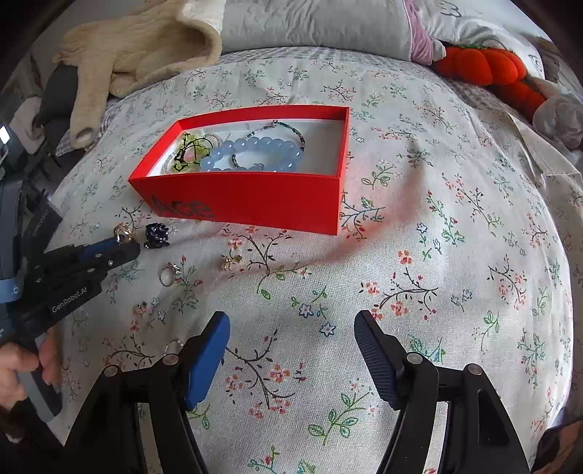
Operator: Depth reading at the surface at (427, 316)?
(A) 12.6cm (B) 6.4cm
Robot: A
Operator: is the camera less than 6cm away from the surface at (239, 182)
(A) No (B) Yes
Robot: A
Operator: The surface at (209, 339) closer than the surface at (309, 263)?
(A) No (B) Yes
Robot: B
Operator: Would the surface at (435, 221) be more than 20cm from the camera in this shot?
(A) Yes (B) No
Robot: B
